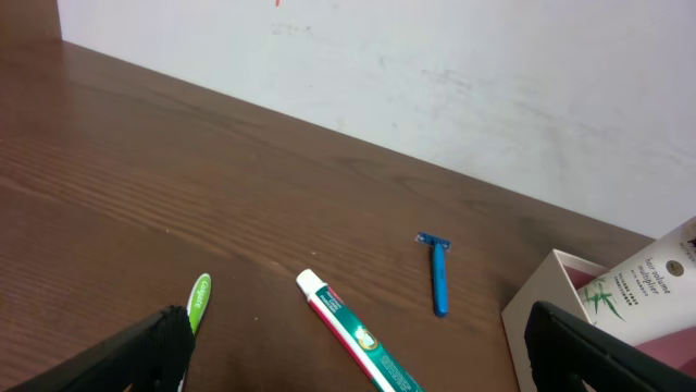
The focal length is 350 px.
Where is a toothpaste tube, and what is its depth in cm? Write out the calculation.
Position in the image: (383, 369)
Opposite edges: (345, 347), (365, 328)
Span in the image = √((365 - 345)² + (347 - 328)²) = 28 px
Actual span ≈ 2.0 cm
Distance = focal length · actual span / span in the image = 350 · 2.0 / 28 = 25.0 cm
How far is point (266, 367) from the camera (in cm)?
24.4
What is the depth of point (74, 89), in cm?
47.4
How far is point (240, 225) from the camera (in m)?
0.353
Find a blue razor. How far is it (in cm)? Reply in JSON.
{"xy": [440, 244], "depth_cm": 40.3}
